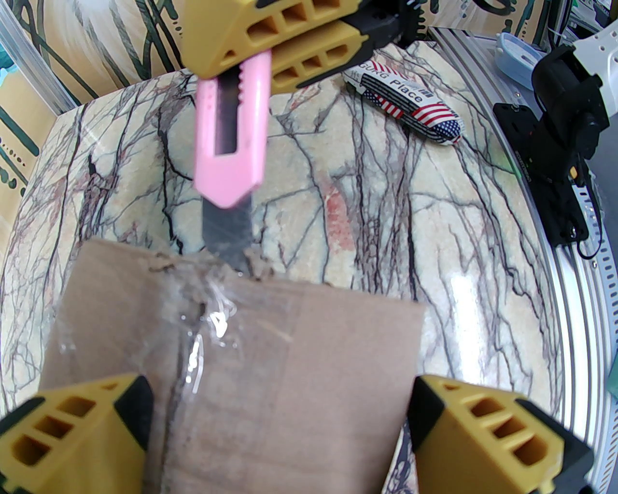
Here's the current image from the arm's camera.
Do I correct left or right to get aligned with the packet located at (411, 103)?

My answer: right.

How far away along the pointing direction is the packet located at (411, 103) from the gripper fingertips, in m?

Something like 0.259 m.

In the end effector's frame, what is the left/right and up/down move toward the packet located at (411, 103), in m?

Move the gripper 0.153 m to the right and 0.072 m up.

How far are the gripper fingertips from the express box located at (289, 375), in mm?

Distance is 12 mm.

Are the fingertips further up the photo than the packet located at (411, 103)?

No.

